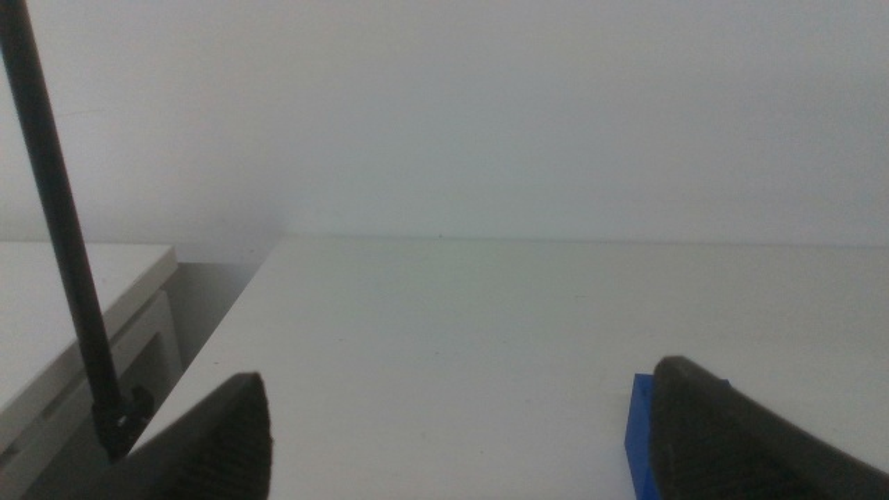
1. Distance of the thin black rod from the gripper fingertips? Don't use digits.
Thirty-nine centimetres
